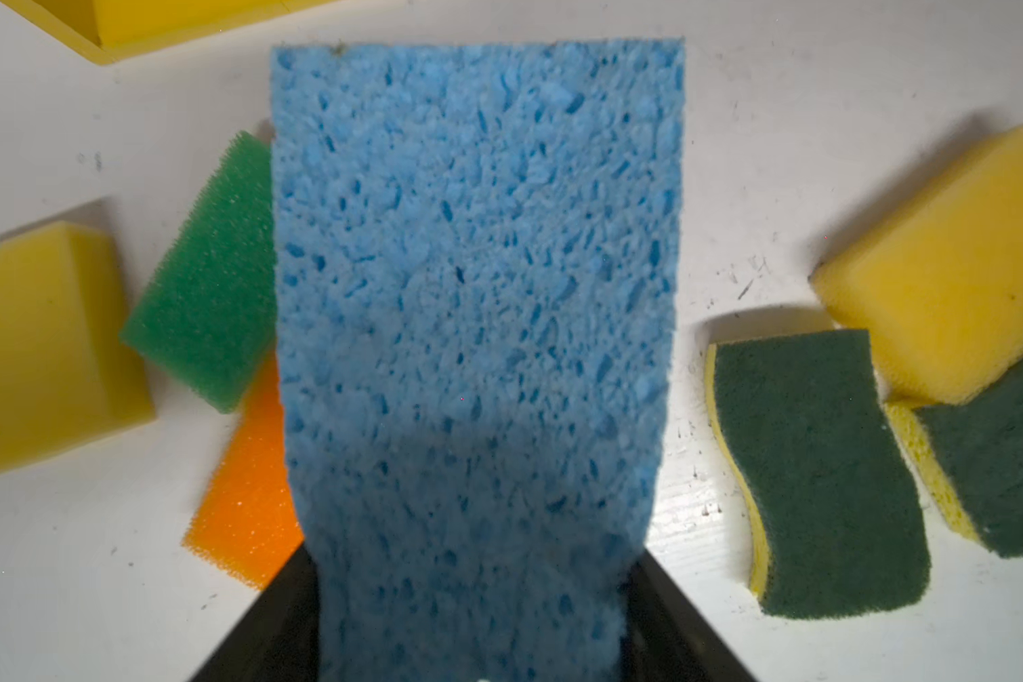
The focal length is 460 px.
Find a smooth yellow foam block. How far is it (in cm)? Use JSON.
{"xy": [29, 299], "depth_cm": 21.5}
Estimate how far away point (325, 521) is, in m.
0.08
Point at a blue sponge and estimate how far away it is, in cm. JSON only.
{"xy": [480, 172], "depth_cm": 7.8}
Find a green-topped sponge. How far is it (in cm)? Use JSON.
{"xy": [842, 556], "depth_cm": 19.3}
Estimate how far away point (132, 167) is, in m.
0.25
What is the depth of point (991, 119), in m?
0.23
